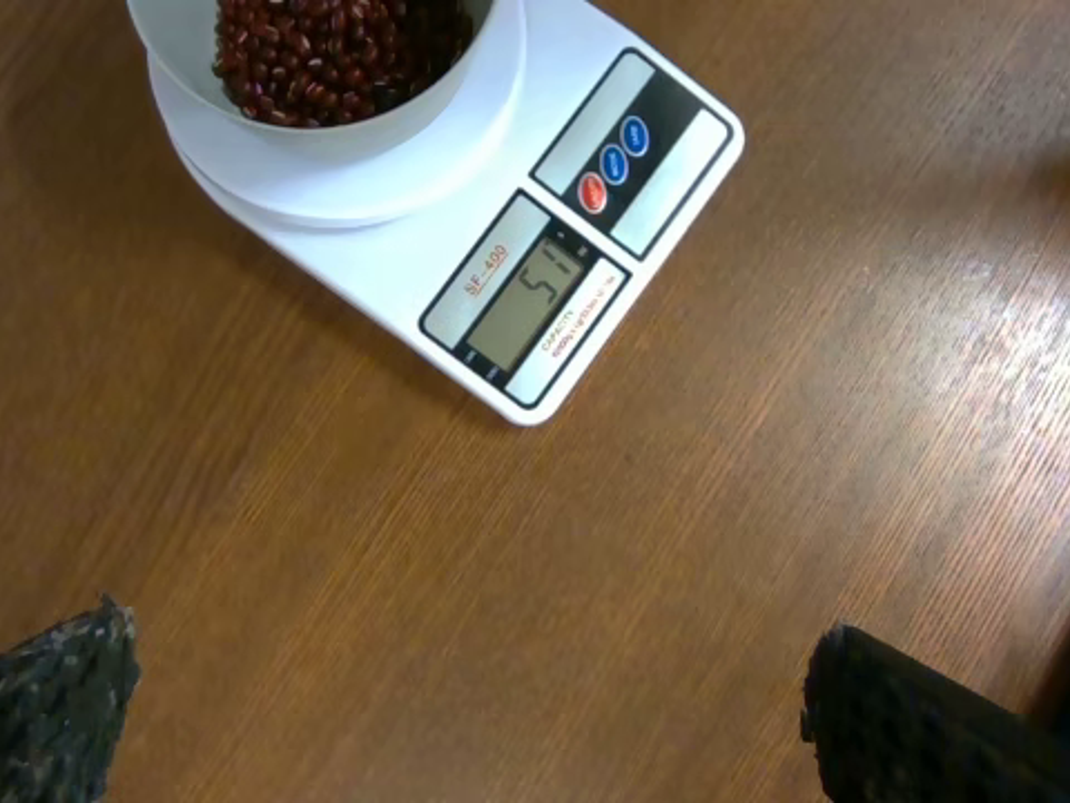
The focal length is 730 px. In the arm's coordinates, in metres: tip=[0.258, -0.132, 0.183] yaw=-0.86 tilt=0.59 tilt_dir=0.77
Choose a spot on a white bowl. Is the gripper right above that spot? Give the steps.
White bowl: pixel (172, 43)
Spot straight below the gripper: (499, 551)
Error right in the picture ~ -0.108 m
Error up in the picture ~ 0.169 m
Picture right, in the arm's axes = (cos(yaw), sin(yaw)) = (cos(-0.86), sin(-0.86)) = (0.652, -0.758)
Picture up, in the arm's axes = (-sin(yaw), cos(yaw)) = (0.758, 0.652)
Move = error right * picture right + error up * picture up = -0.108 * (0.652, -0.758) + 0.169 * (0.758, 0.652) = (0.058, 0.192) m
Goal = tip + move = (0.258, -0.132) + (0.058, 0.192) = (0.316, 0.060) m
Distance to move = sqrt(0.058**2 + 0.192**2) = 0.201 m
Lined up (within 0.02 m)? 0.201 >= 0.02, so no
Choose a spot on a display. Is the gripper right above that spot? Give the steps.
Display: pixel (549, 275)
Spot straight below the gripper: (499, 551)
Error right in the picture ~ 0.019 m
Error up in the picture ~ 0.106 m
Picture right, in the arm's axes = (cos(yaw), sin(yaw)) = (cos(-0.86), sin(-0.86)) = (0.652, -0.758)
Picture up, in the arm's axes = (-sin(yaw), cos(yaw)) = (0.758, 0.652)
Move = error right * picture right + error up * picture up = 0.019 * (0.652, -0.758) + 0.106 * (0.758, 0.652) = (0.093, 0.055) m
Goal = tip + move = (0.258, -0.132) + (0.093, 0.055) = (0.351, -0.077) m
Distance to move = sqrt(0.093**2 + 0.055**2) = 0.108 m
Lined up (within 0.02 m)? 0.108 >= 0.02, so no
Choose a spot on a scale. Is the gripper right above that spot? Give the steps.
Scale: pixel (493, 235)
Spot straight below the gripper: (499, 551)
Error right in the picture ~ -0.003 m
Error up in the picture ~ 0.121 m
Picture right, in the arm's axes = (cos(yaw), sin(yaw)) = (cos(-0.86), sin(-0.86)) = (0.652, -0.758)
Picture up, in the arm's axes = (-sin(yaw), cos(yaw)) = (0.758, 0.652)
Move = error right * picture right + error up * picture up = -0.003 * (0.652, -0.758) + 0.121 * (0.758, 0.652) = (0.090, 0.081) m
Goal = tip + move = (0.258, -0.132) + (0.090, 0.081) = (0.348, -0.051) m
Distance to move = sqrt(0.090**2 + 0.081**2) = 0.121 m
Lined up (within 0.02 m)? 0.121 >= 0.02, so no
